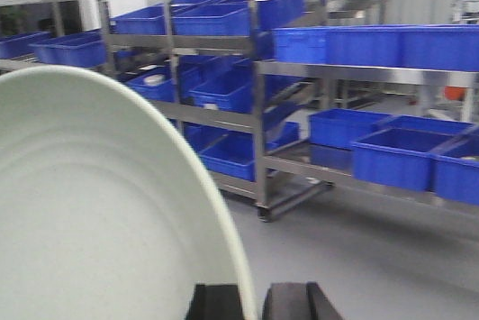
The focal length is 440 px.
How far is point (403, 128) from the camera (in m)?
2.186
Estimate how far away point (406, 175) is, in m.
1.816
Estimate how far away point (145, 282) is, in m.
0.169
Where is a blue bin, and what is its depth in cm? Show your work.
Location: (393, 156)
Edge pixels: (353, 151), (433, 163)
Size in the image = √((433 - 353)² + (163 - 151)²) = 81 px
Physical size ≈ 33.0 cm
Distance = focal length × physical size / size in the image = 440 × 33.0 / 81 = 179.3 cm
